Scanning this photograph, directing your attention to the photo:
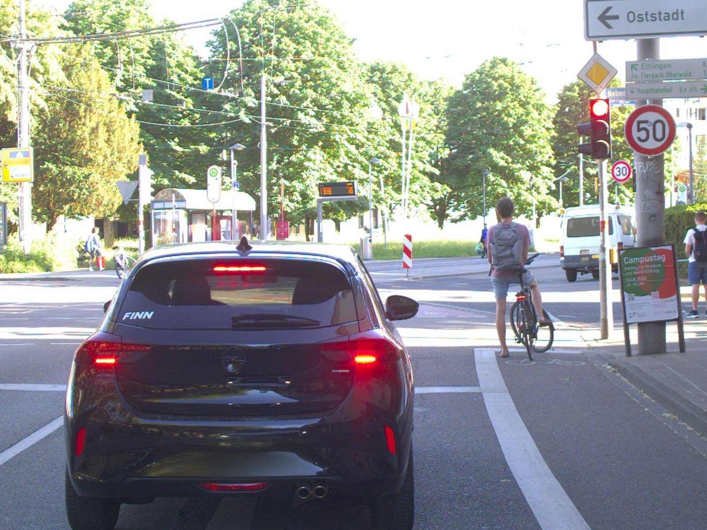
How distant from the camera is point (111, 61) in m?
65.4

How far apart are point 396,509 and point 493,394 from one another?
7082mm

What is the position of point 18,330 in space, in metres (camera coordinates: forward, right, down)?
(22.30, -4.92, 0.95)

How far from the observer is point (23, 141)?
63.9 meters

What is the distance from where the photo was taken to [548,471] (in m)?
9.59

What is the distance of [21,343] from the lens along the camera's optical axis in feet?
64.9

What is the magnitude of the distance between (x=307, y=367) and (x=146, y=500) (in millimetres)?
960

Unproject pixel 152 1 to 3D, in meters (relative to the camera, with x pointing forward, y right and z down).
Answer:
(76.62, -10.16, -13.20)

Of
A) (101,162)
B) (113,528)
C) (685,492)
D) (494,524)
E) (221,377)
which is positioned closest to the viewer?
(221,377)

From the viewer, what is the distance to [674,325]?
23449 millimetres

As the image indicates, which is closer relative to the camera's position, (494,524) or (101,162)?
(494,524)

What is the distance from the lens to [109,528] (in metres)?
7.26

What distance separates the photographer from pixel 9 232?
5610 centimetres

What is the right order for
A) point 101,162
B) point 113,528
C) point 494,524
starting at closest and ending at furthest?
point 113,528, point 494,524, point 101,162

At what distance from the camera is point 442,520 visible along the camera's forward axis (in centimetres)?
809

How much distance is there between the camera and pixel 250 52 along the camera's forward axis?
7428cm

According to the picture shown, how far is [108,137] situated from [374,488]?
56675 mm

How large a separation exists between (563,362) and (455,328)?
5486mm

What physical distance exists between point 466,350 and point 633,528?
1104cm

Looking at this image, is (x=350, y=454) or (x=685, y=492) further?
(x=685, y=492)

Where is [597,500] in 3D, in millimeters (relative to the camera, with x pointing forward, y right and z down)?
(8611, 1375, 1324)

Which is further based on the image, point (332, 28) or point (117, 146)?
point (332, 28)

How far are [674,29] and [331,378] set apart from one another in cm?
1154
